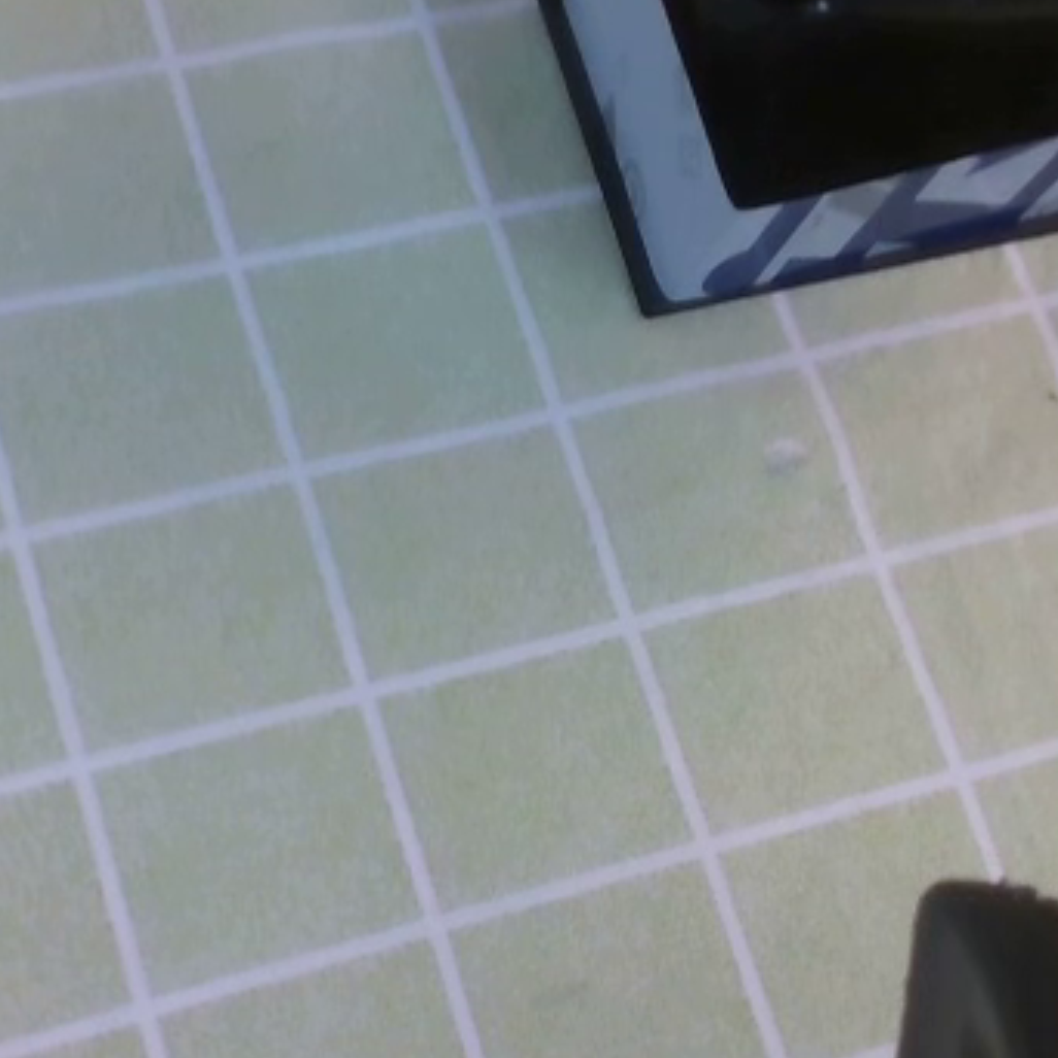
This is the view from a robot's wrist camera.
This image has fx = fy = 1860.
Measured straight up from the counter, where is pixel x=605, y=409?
~0.00 m
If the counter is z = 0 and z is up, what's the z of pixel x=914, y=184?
~0.03 m
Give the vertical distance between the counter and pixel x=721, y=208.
~0.03 m
